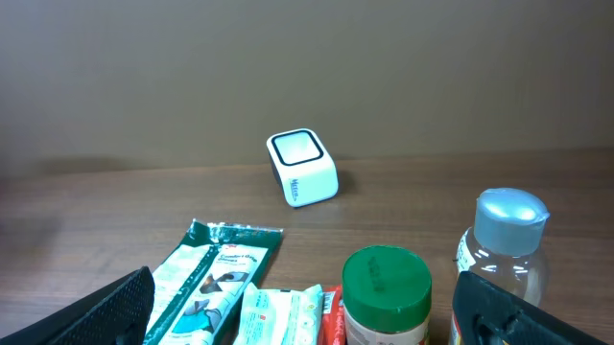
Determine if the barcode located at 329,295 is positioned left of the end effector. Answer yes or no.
no
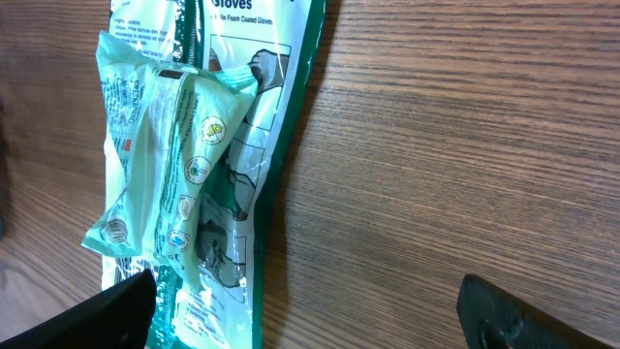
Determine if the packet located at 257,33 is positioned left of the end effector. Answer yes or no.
yes
